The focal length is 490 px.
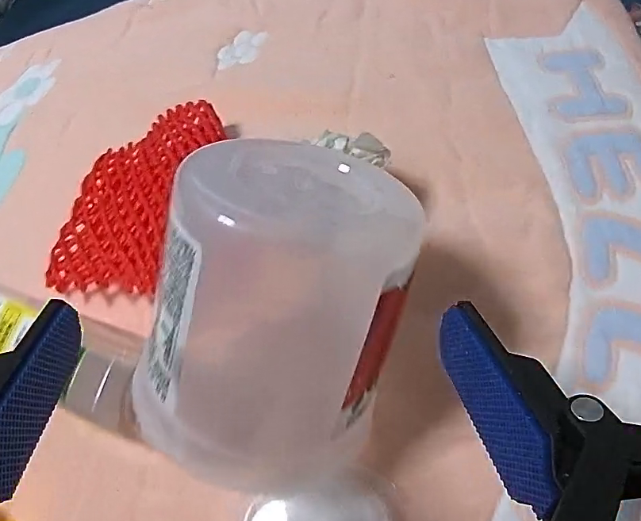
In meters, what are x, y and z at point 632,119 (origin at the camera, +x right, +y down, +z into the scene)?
(0.179, -0.069, 0.227)

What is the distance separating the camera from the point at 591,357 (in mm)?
181

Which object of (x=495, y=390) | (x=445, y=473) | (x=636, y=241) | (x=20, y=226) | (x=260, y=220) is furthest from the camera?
(x=20, y=226)

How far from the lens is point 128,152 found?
0.279 meters

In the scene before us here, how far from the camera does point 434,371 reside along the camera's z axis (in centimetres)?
19.7

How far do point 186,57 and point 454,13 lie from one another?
21.1 centimetres

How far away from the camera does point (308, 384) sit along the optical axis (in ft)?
0.427

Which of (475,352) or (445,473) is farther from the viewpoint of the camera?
(445,473)

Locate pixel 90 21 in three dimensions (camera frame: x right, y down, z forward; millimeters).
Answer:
(-253, -260, 452)

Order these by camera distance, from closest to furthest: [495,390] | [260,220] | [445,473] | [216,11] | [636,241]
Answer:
[495,390]
[260,220]
[445,473]
[636,241]
[216,11]

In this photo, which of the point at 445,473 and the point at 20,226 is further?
the point at 20,226

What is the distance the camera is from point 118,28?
1.368ft

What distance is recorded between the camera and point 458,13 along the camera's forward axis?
0.298 meters

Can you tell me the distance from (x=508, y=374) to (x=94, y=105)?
381mm

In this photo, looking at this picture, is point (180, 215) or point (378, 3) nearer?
point (180, 215)

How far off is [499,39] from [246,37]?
0.193 meters

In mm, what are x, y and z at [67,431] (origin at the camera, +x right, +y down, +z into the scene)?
(-127, 95, 220)

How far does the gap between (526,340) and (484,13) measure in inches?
8.87

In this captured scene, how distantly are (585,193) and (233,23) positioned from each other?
29.9cm

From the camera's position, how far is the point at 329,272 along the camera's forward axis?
116 millimetres

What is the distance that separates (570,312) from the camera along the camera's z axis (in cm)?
19.2

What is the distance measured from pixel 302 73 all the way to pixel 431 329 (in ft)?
0.637

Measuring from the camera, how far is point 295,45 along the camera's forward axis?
32.6 cm
